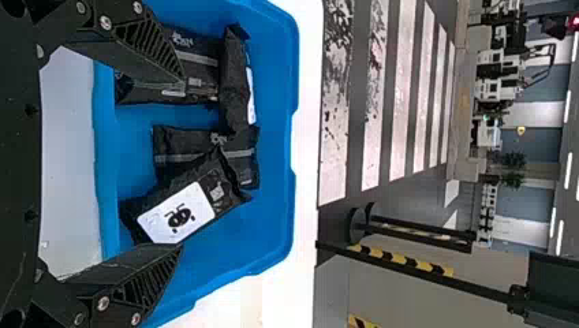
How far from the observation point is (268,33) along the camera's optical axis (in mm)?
383

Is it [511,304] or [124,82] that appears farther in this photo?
[511,304]

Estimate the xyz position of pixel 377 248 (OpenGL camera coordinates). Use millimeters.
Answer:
(754, -733, -2536)

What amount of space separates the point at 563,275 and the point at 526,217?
40.916ft

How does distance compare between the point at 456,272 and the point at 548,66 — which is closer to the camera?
the point at 456,272

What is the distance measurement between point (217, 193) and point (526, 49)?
407.11 inches

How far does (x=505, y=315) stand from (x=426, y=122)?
292.9 cm

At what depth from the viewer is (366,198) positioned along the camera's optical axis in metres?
2.772

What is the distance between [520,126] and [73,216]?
13361 millimetres

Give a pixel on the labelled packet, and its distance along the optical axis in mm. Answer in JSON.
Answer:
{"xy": [228, 178], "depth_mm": 327}

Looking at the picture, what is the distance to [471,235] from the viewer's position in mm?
2220

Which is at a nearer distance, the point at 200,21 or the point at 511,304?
the point at 200,21

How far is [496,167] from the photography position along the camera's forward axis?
11.804m

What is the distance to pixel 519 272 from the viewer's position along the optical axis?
214.7cm

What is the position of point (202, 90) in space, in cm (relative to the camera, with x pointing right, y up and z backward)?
(-9.5, 7.8, -32.1)

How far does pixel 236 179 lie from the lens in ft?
1.089

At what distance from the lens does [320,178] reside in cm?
207.9

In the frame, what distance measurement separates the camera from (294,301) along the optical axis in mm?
570
